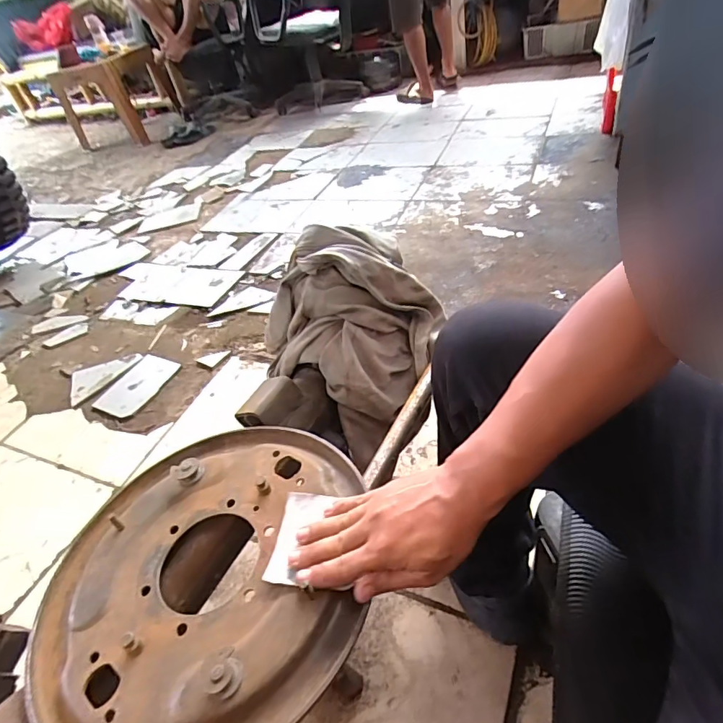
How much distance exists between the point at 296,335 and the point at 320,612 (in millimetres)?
357

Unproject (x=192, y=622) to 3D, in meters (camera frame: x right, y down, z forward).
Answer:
(-0.137, 0.213, 0.384)

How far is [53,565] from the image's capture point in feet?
2.779

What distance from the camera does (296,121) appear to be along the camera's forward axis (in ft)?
7.460

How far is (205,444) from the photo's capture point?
53.5cm

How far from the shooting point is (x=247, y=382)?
1099 millimetres

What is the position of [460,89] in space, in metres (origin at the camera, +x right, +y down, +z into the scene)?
(0.427, -1.160, 1.941)

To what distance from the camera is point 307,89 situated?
2276 millimetres

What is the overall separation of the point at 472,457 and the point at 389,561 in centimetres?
10.1

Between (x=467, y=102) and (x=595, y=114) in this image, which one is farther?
(x=467, y=102)

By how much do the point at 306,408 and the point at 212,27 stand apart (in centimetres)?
239.6

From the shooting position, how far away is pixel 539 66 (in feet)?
6.076

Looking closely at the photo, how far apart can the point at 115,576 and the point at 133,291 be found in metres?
1.203

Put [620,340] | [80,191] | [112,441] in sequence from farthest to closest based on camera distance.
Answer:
[80,191] > [112,441] > [620,340]

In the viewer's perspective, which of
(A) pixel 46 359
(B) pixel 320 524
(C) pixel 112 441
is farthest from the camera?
(A) pixel 46 359

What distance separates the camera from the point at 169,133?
2.440 metres

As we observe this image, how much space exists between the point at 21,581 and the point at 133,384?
0.460 meters

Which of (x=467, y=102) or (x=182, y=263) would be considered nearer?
(x=182, y=263)

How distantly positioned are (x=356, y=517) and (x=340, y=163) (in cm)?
176.7

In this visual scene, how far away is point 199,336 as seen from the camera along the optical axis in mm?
1266

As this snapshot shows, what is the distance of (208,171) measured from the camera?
6.882 feet

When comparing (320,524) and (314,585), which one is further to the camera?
(320,524)

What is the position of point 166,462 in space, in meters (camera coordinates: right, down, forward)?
(-0.218, 0.114, 0.529)
